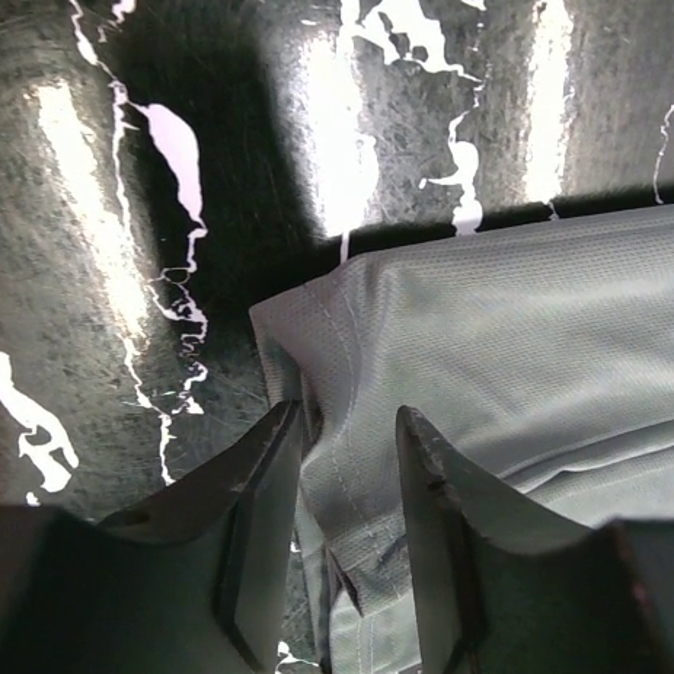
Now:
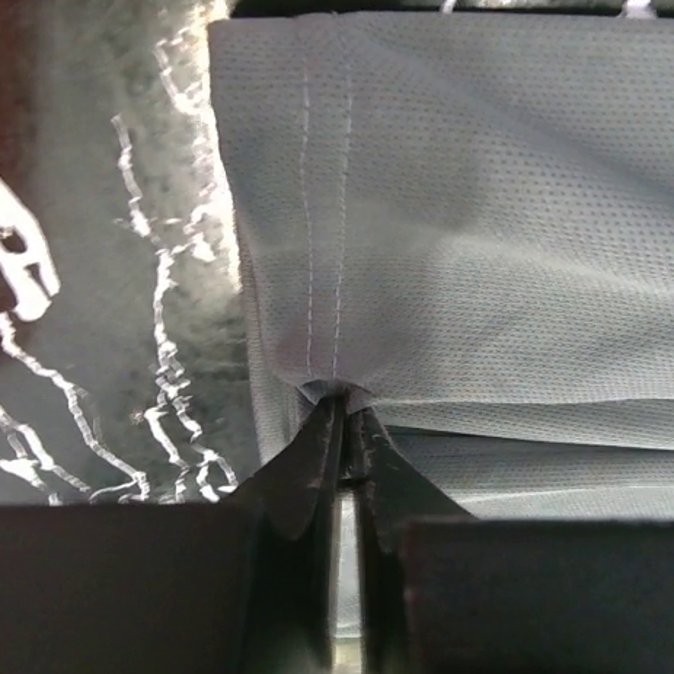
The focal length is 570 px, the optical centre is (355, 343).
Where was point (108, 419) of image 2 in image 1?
hidden
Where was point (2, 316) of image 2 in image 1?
[31, 494]
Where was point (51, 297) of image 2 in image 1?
[72, 471]
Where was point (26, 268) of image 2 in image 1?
[51, 453]
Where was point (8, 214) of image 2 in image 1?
[34, 418]
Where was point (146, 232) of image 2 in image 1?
[148, 406]
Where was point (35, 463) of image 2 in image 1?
hidden
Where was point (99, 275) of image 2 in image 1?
[113, 445]
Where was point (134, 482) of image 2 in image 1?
hidden
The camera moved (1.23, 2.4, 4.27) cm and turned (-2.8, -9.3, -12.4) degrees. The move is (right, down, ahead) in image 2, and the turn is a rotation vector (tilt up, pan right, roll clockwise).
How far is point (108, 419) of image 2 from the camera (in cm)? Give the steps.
Match in image 1: hidden, so can't triangulate
Estimated depth ≈ 15.8 cm
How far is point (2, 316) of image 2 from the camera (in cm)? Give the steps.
Match in image 1: (31, 494)
Lens distortion: small
Corrected for the turn = (31, 494) rotated by (2.8, 9.3, 12.4) degrees = (126, 397)
Parallax in x = 126 − 2 = 124 px
Pixels from centre = 126 − 355 = -229 px
Depth = (focal length × move right − pixels from centre × move ahead) / parallax = (570 × 1.23 − (-229) × 4.27) / 124 = (701.1 − (-977.83)) / 124 = 1678.93 / 124 = 13.5 cm
